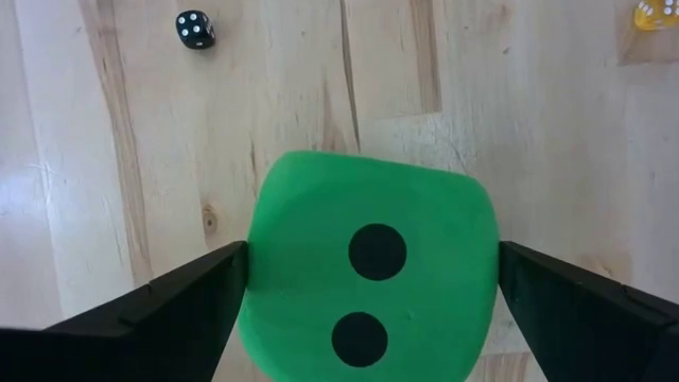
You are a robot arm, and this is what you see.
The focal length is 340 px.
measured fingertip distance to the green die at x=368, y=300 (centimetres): 1.5
